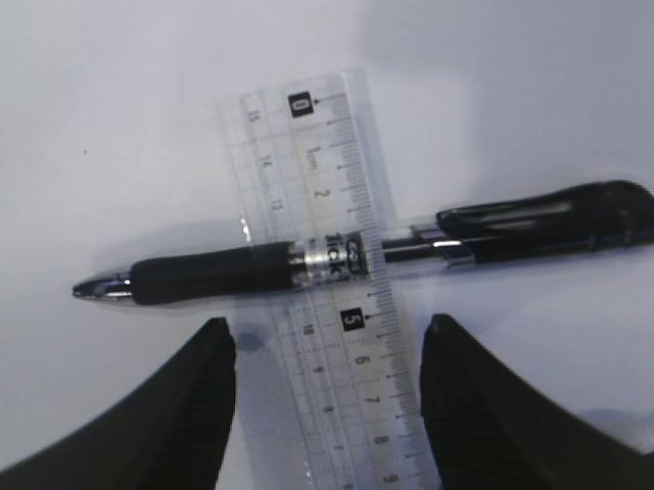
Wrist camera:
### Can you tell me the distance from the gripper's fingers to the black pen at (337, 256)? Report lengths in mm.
Approx. 19 mm

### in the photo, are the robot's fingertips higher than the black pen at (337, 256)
No

